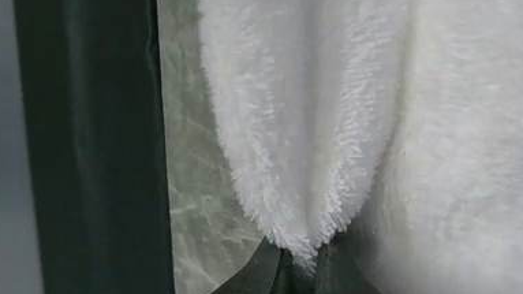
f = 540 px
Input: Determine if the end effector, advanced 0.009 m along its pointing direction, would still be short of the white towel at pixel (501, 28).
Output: yes
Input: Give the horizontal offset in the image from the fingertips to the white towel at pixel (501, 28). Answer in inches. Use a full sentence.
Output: I need to move sideways to line up with the white towel at pixel (501, 28), and the move is 1.7 in to the right.
